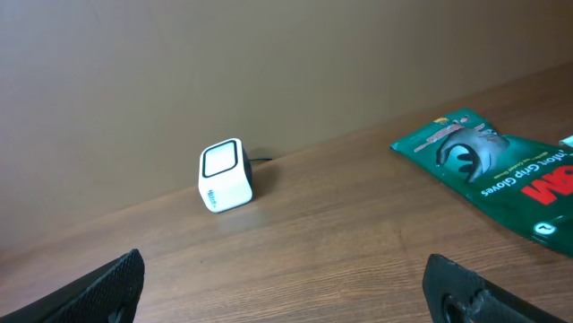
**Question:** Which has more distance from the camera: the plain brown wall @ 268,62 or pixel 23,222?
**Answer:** pixel 23,222

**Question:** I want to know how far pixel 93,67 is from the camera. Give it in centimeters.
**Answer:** approx. 57.1 cm

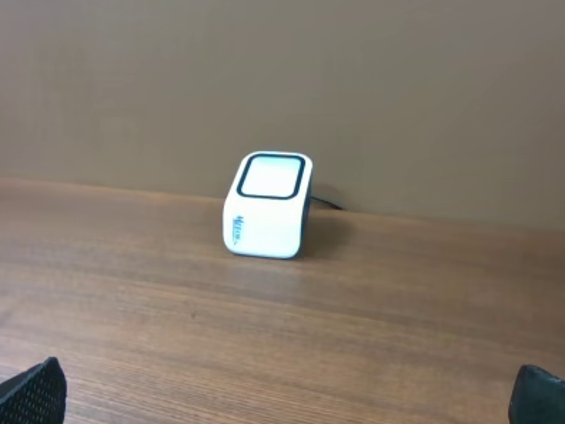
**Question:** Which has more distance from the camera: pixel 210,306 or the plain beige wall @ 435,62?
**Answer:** the plain beige wall @ 435,62

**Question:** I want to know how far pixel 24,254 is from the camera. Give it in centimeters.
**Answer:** approx. 54.2 cm

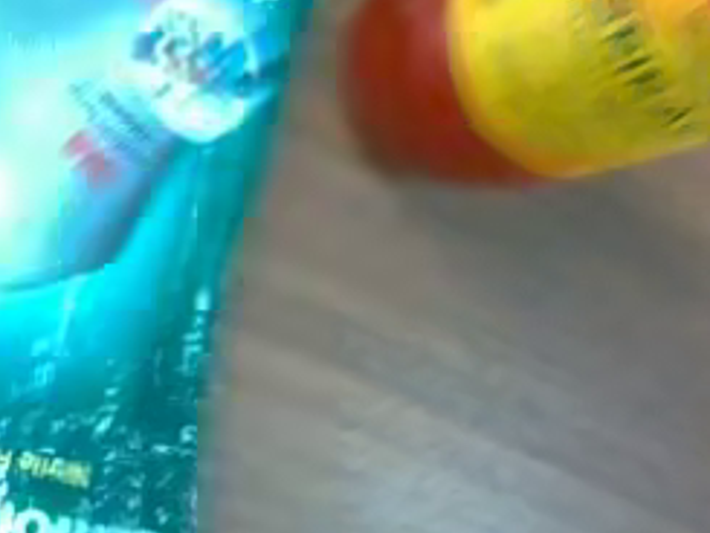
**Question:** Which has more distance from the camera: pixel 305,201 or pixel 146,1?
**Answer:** pixel 305,201

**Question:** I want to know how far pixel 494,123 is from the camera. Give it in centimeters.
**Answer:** approx. 19.6 cm

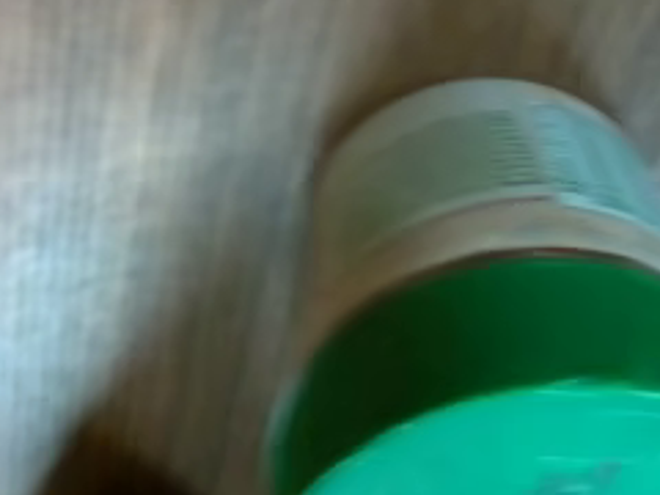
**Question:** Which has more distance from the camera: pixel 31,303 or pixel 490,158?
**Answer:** pixel 31,303

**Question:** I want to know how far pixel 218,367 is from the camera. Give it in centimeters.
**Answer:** approx. 19.1 cm

